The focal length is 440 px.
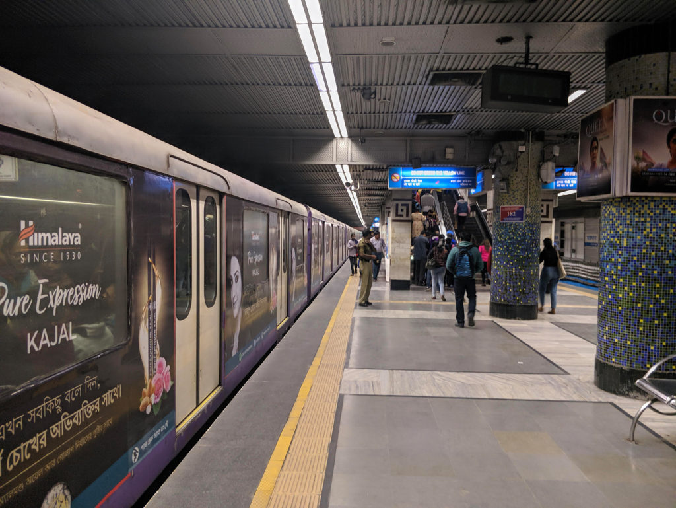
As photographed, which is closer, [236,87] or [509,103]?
[509,103]

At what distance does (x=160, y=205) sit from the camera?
2.84 m

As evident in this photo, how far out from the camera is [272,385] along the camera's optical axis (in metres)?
5.07

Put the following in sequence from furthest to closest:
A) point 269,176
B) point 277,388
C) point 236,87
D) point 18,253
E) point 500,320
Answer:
point 269,176
point 500,320
point 236,87
point 277,388
point 18,253

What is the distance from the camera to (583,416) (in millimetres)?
4184

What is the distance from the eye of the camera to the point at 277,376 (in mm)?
5383

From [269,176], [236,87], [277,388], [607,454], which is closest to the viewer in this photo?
[607,454]

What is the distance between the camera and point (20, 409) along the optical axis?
1.66 meters

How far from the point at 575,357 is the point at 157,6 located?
6779mm

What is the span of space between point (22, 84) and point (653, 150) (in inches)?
212

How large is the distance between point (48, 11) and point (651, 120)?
635 cm

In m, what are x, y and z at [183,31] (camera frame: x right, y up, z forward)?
(-1.74, 2.52, 5.00)

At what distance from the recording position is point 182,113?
8500 mm

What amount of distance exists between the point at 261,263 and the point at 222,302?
1806 mm

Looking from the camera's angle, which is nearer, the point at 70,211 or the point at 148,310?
the point at 70,211

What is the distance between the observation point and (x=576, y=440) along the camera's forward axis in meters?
3.64

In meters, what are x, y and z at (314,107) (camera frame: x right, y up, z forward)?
(-0.43, 2.68, 8.07)

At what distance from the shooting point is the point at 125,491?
7.89ft

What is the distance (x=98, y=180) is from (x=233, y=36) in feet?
11.9

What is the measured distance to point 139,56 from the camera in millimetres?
5750

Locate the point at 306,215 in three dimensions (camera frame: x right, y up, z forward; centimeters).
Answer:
(-72, 88, 1020)

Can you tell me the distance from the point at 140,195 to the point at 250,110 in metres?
6.22

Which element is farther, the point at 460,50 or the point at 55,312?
the point at 460,50
